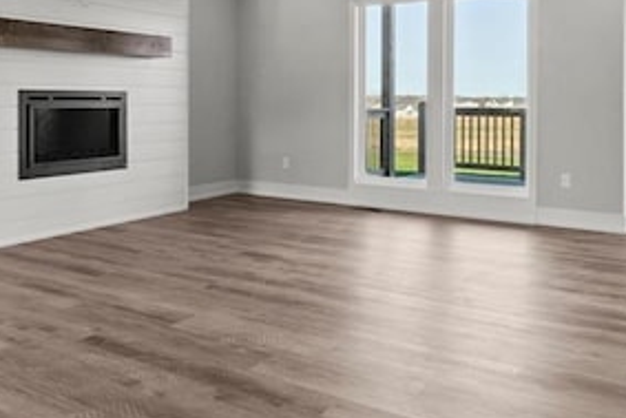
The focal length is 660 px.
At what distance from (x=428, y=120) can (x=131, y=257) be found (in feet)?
10.6

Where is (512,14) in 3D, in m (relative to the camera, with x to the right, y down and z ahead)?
(1.83, -1.80, 5.87)

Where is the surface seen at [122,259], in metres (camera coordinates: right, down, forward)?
(-1.30, 0.32, 4.57)

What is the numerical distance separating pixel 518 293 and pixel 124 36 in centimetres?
377

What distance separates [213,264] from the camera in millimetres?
4459

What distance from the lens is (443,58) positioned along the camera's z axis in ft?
20.5

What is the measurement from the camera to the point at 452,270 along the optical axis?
430 cm

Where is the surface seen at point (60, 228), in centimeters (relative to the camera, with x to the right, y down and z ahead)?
(-205, 14, 539)

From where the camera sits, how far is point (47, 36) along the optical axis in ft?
15.9

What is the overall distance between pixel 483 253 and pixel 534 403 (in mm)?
2372

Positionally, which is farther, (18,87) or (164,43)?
(164,43)

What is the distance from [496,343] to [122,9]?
4.36 meters

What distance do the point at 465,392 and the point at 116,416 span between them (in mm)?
1252

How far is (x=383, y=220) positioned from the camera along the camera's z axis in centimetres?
612

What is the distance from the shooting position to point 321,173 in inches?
282

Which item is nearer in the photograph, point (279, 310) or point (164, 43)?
point (279, 310)

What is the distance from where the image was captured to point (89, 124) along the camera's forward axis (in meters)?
5.54

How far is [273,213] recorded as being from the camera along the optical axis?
21.1 ft

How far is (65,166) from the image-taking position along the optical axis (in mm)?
5371

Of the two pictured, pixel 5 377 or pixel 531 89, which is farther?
pixel 531 89

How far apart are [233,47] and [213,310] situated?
4.72m

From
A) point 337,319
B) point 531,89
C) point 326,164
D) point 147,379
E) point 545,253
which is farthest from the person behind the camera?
point 326,164

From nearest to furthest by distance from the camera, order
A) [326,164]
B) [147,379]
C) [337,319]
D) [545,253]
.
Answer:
1. [147,379]
2. [337,319]
3. [545,253]
4. [326,164]
